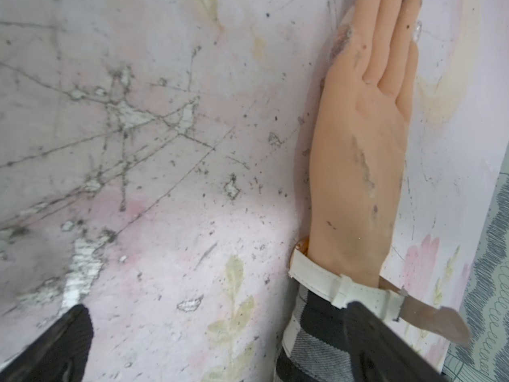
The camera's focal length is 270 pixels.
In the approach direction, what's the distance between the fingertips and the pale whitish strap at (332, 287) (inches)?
1.8 in
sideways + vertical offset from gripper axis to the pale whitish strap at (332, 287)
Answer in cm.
6.4 cm to the right / 3.7 cm down
